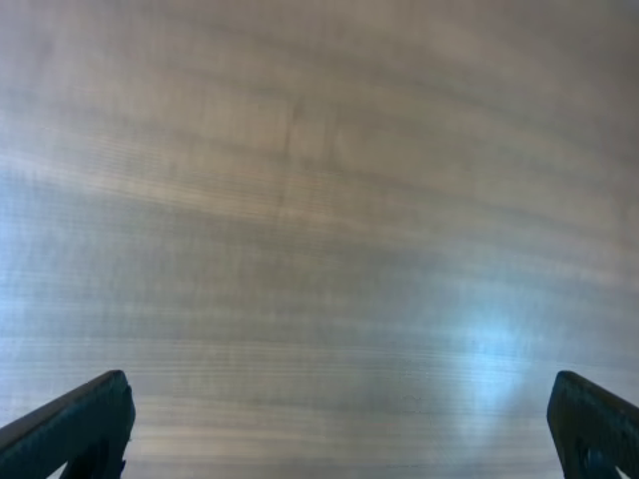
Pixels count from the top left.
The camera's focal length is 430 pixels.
> Depth to the point at column 28, row 95, please. [cm]
~27.3cm.
> Depth to the point at column 171, row 221, please. [cm]
~28.3cm.
> Depth to the point at column 73, row 309, please. [cm]
~25.3cm.
